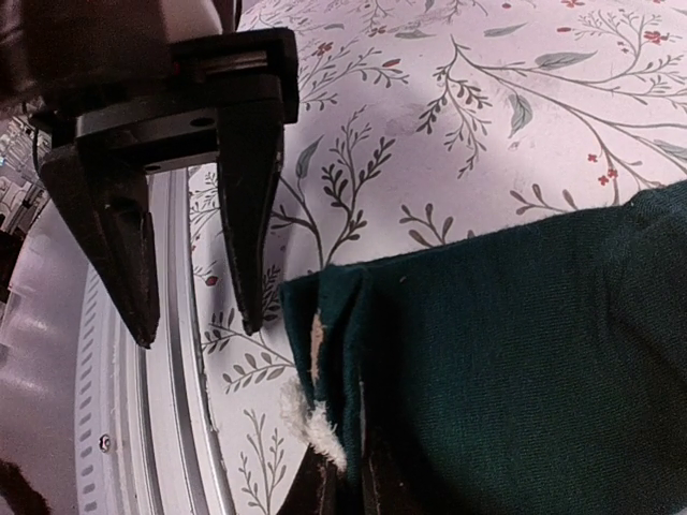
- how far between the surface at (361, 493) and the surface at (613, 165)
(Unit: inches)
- 5.0 inches or so.
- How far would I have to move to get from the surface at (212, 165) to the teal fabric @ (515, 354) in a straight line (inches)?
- Around 8.6 inches.
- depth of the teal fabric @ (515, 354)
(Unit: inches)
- Somewhere near 3.1 inches.
